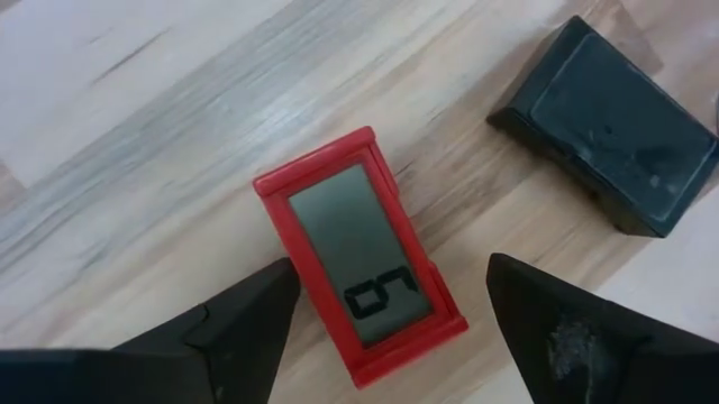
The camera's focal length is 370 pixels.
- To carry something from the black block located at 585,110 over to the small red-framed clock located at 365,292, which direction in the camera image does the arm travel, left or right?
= left
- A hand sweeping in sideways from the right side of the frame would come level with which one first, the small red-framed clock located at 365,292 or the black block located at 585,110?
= the black block
